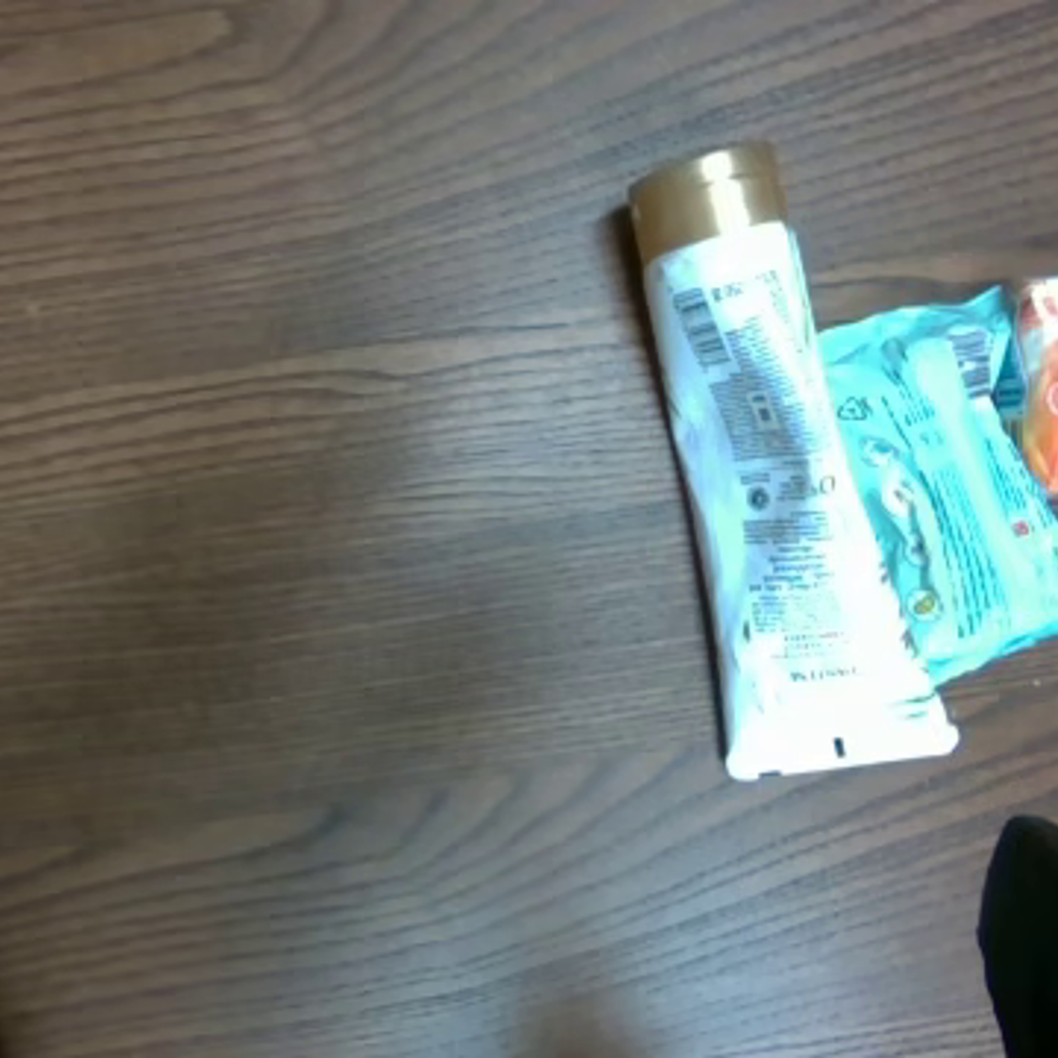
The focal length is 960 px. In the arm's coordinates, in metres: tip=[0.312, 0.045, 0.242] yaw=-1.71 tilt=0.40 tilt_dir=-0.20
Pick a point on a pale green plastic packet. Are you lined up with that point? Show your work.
Pale green plastic packet: at (991, 577)
Going straight down, the gripper lands at: (440, 588)
Offset right in the image ≈ 0.185 m
Offset up in the image ≈ 0.008 m
Image right, in the arm's axes = (cos(yaw), sin(yaw)) = (cos(-1.71), sin(-1.71)) = (-0.139, -0.990)
Image up, in the arm's axes = (-sin(yaw), cos(yaw)) = (0.990, -0.139)
Move = offset right * image right + offset up * image up = 0.185 * (-0.139, -0.990) + 0.008 * (0.990, -0.139) = (-0.018, -0.184) m
Goal = tip + move = (0.312, 0.045) + (-0.018, -0.184) = (0.294, -0.139) m
Length of the move = sqrt((-0.018)^2 + (-0.184)^2) = 0.185 m
Lined up (within 0.02 m)? 0.185 >= 0.02, so no
